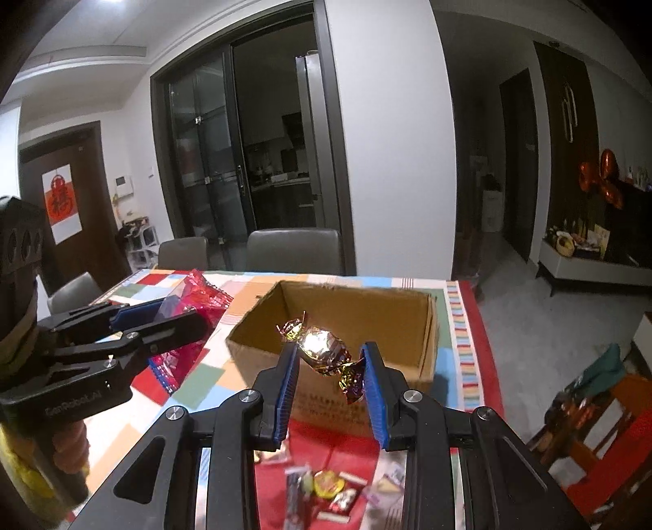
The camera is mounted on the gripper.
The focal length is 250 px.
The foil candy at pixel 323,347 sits 4.7 inches from the camera.
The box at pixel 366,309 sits 14.0 inches from the camera.
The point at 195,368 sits 17.1 inches from the camera.
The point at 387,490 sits 8.3 inches from the camera.
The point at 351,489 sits 8.3 inches from the camera.
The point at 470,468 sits 2.1 inches from the camera.
